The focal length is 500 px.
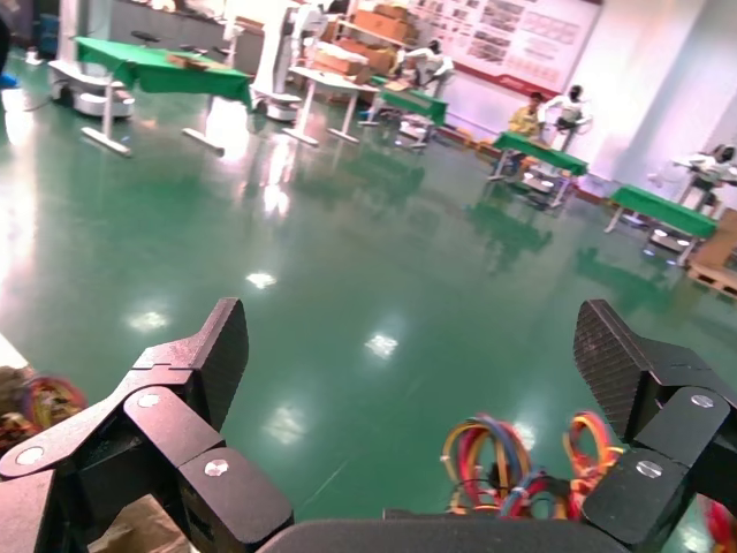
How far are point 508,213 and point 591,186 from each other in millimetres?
2250

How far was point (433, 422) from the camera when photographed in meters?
1.901

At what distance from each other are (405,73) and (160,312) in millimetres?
5508

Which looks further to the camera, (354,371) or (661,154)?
(661,154)

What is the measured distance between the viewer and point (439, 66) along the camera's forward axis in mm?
6423

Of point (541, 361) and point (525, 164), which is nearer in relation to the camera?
point (541, 361)

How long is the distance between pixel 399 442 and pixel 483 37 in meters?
5.997

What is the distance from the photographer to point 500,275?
10.699 feet

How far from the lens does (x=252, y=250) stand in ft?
8.752

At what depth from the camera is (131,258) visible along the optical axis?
2276 mm

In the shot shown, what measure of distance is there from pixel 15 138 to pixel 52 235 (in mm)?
1219

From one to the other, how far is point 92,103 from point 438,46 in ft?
14.882

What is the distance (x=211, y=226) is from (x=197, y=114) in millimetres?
2223

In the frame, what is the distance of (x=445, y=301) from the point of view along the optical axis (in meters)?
2.770

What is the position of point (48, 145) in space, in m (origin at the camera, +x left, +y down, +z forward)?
(1.939, -0.794, 3.071)

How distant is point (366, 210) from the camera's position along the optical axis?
11.905 feet

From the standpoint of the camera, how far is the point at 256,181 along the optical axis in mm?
3515

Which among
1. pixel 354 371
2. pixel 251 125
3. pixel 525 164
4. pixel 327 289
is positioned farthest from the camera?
pixel 525 164

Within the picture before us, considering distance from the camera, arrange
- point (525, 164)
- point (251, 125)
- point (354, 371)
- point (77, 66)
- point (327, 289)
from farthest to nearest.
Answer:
point (525, 164)
point (251, 125)
point (77, 66)
point (327, 289)
point (354, 371)

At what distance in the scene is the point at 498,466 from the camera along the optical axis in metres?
0.393

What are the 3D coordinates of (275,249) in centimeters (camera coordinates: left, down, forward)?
(50.4, -14.7, 275.5)

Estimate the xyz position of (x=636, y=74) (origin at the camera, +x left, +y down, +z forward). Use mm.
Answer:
(-3029, -2286, 5607)

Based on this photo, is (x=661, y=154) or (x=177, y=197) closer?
(x=177, y=197)
